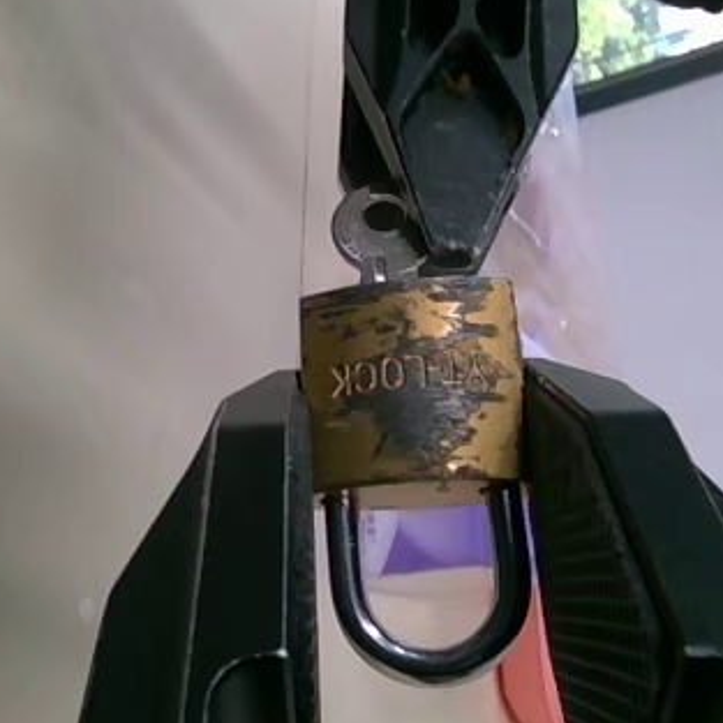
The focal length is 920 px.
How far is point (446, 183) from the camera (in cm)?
10.7
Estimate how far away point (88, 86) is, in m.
0.274
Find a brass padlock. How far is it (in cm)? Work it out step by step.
Pixel: (412, 363)
Endpoints: (409, 280), (425, 681)
Apparent size = √((425 - 409)² + (681 - 280)²) = 401 px
True size ≈ 4.1 cm
Distance from the camera = focal length × true size / apparent size = 920 × 4.1 / 401 = 9.4 cm
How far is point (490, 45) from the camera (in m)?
0.105
